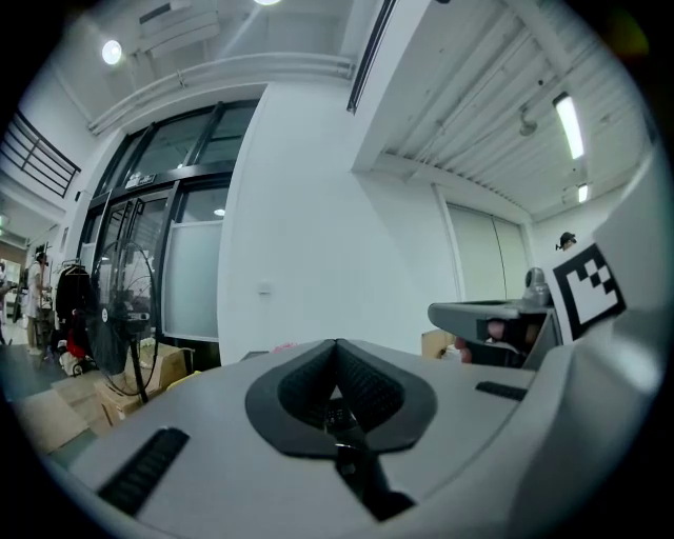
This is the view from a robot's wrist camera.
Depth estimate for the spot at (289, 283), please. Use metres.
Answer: Roughly 1.189 m.
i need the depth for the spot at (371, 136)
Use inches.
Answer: Roughly 43.8 in.
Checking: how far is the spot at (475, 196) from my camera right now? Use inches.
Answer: Roughly 74.6 in.
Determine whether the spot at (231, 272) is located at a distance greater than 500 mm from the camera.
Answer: Yes.
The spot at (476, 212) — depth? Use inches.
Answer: Roughly 87.3 in.
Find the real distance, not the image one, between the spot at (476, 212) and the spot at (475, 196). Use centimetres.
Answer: Roughly 48.0 cm.
